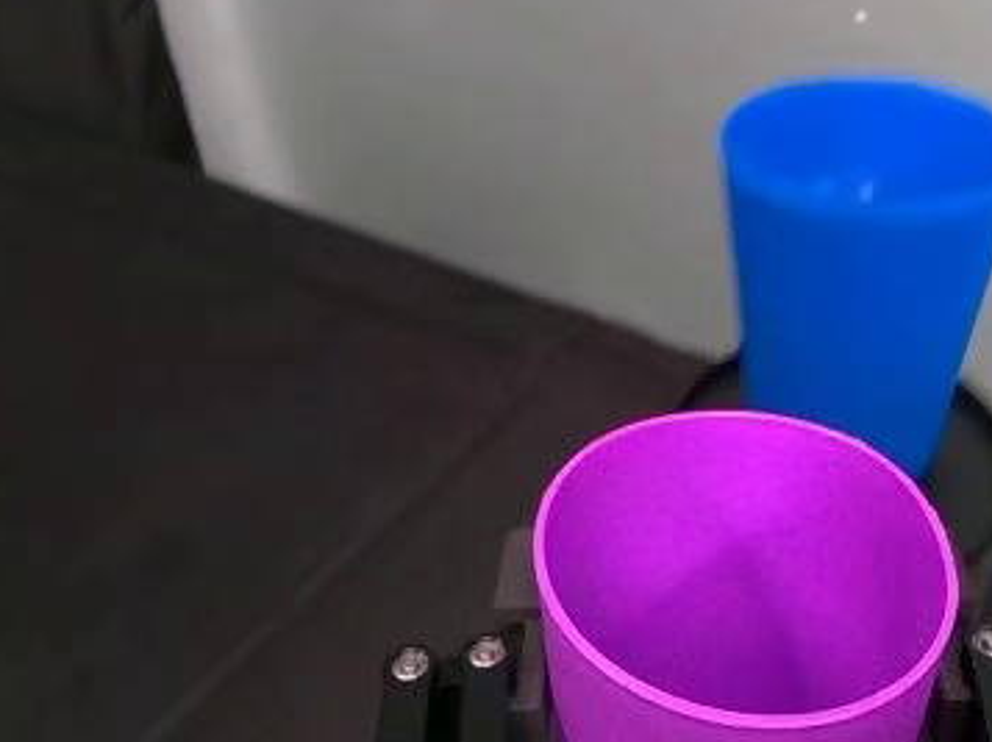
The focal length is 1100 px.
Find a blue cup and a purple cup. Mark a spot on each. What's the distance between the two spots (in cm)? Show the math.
Blue cup: at (857, 243), depth ~ 20.3 cm
Purple cup: at (746, 576), depth ~ 16.2 cm
Gap in the image plane ~ 5.4 cm
Depth gap = 20.3 - 16.2 = 4.1 cm
Total distance = sqrt(gap in the image plane**2 + depth gap**2) = sqrt(5.4**2 + 4.1**2) = 6.8 cm
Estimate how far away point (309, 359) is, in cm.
44.4
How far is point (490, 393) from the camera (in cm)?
42.6
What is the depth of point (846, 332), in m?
0.217
